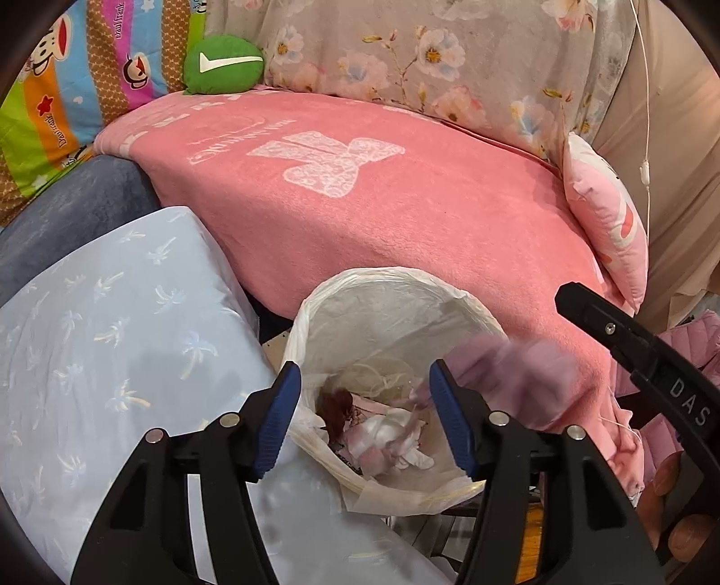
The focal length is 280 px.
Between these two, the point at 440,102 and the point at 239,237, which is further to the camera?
the point at 440,102

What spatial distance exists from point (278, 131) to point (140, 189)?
16.43 inches

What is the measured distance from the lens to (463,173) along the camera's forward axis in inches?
19.16

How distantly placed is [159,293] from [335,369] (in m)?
0.264

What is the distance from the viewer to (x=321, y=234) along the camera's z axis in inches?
13.50

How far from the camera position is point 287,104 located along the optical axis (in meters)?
0.653

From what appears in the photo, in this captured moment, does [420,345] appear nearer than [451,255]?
No

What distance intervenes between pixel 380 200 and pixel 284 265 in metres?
0.168

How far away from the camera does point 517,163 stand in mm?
619

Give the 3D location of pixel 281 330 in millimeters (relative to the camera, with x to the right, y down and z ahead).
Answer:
(-169, 73, 530)

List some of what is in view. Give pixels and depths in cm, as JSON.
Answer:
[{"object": "crumpled trash", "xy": [386, 439], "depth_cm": 31.6}, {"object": "lined trash bin", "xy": [391, 288], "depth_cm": 32.2}]

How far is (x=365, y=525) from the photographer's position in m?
0.158

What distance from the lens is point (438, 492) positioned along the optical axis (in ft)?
0.554

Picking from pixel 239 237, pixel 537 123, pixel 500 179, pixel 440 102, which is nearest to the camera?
pixel 239 237

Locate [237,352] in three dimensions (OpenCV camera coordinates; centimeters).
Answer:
(-12.1, 5.4, 23.7)

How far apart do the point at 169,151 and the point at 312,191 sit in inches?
14.61

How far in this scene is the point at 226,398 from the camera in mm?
205

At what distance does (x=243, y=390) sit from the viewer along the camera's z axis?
0.213 metres
